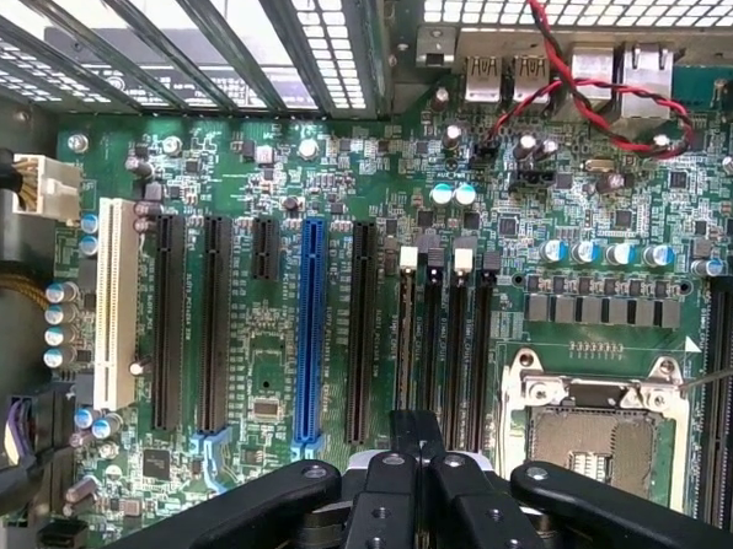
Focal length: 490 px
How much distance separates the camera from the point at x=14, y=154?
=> 20.0 centimetres.
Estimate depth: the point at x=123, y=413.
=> 21.1 centimetres.
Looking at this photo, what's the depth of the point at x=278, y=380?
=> 20.5 centimetres.
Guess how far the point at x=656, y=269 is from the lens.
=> 19.3 centimetres.
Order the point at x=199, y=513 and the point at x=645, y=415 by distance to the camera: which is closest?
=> The point at x=199, y=513.
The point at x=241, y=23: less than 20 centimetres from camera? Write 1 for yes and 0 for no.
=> 1
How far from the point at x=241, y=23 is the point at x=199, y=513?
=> 11.9 centimetres.
